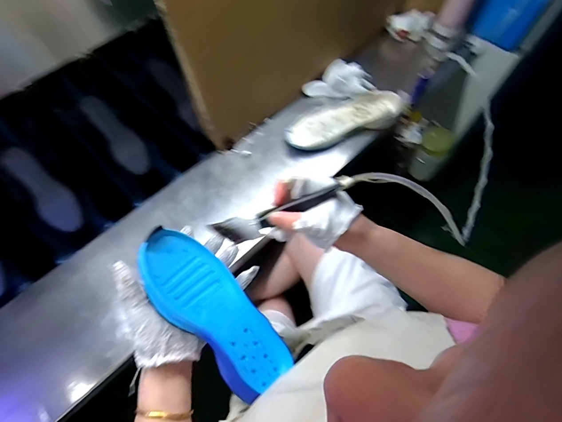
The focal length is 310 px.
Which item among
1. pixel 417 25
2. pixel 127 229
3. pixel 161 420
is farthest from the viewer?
pixel 417 25

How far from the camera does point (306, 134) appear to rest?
72.5cm

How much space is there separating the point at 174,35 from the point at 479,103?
82.7cm

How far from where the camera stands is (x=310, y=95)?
796 mm

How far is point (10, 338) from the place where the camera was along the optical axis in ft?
1.930

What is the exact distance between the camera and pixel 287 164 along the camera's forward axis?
0.722 meters

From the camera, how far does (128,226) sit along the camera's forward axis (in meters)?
0.657

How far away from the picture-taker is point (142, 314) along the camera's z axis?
341 millimetres

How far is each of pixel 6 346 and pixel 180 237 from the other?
0.493 meters

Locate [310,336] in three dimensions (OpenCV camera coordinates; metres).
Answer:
(0.047, 0.198, 0.487)

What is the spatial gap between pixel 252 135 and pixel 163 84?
305mm

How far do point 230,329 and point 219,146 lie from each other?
449 millimetres

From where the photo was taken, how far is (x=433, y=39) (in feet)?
2.909

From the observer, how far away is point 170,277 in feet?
1.215

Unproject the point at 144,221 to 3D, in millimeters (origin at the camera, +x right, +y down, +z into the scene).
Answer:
(-295, 22, 664)

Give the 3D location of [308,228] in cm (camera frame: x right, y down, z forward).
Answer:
(2.8, 1.8, 31.7)

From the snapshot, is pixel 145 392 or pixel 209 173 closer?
pixel 145 392

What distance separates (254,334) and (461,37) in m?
0.984

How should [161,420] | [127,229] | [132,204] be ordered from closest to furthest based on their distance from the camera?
[161,420]
[127,229]
[132,204]

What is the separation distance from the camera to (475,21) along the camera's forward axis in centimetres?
88.6

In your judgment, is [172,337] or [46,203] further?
[46,203]
